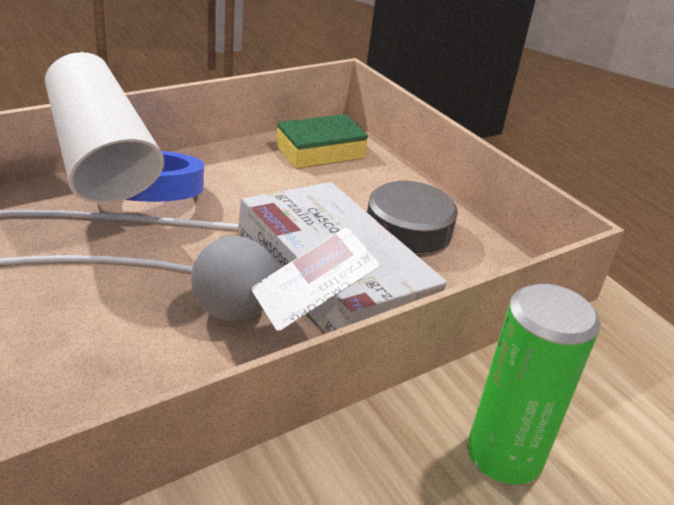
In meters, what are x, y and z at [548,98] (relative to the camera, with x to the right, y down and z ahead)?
(0.809, -0.587, 2.881)

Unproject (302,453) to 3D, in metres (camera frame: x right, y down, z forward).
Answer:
(-0.023, 0.134, 0.504)

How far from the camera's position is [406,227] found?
2.232 feet

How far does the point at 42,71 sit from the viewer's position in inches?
102.60

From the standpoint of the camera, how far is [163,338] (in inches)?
22.66

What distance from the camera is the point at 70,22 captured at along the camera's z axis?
3.01 m

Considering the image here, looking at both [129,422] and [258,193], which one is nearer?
[129,422]

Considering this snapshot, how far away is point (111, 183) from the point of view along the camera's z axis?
65.8cm

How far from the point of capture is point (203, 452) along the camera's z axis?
0.48 m

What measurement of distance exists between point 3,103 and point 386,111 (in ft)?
6.26

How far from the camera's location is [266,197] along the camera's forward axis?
2.217 ft

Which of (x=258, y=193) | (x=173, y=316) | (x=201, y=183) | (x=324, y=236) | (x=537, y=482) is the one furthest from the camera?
(x=258, y=193)

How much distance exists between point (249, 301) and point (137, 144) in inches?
7.75

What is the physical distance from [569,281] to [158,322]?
0.34 metres

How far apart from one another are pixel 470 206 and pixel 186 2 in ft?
9.49

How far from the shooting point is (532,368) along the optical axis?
0.44 meters

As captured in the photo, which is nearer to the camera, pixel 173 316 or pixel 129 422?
pixel 129 422
